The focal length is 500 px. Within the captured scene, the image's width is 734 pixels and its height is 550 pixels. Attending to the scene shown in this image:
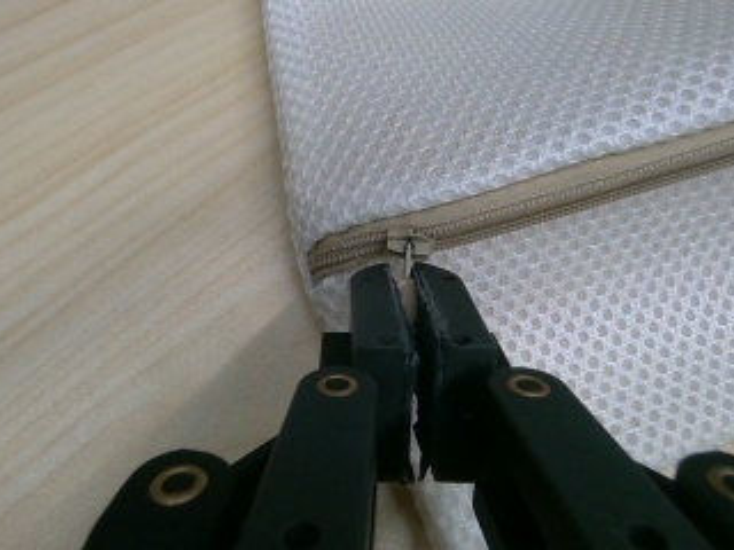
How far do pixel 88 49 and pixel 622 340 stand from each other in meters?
0.16

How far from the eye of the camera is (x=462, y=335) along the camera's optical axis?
0.08m

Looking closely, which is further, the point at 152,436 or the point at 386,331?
the point at 152,436

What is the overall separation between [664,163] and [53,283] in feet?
0.45

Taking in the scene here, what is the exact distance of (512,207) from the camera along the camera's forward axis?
0.10m

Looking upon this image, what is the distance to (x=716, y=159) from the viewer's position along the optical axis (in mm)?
109

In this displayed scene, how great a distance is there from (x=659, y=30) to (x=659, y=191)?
0.04 meters

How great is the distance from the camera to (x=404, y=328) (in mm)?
79

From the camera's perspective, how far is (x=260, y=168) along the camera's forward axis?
135 millimetres

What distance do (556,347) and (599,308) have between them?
0.047 feet

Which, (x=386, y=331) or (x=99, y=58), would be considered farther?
(x=99, y=58)

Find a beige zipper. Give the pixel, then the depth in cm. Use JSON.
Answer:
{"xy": [606, 182], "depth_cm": 10.5}

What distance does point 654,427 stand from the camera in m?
0.10

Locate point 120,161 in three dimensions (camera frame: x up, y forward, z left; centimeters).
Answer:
(3.0, 13.0, 6.5)

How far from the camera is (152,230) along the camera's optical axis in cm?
12.3

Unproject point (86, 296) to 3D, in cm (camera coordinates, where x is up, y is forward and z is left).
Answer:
(-0.5, 11.4, 6.5)

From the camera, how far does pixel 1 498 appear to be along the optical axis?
9.6 centimetres

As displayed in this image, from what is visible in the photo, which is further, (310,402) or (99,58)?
(99,58)
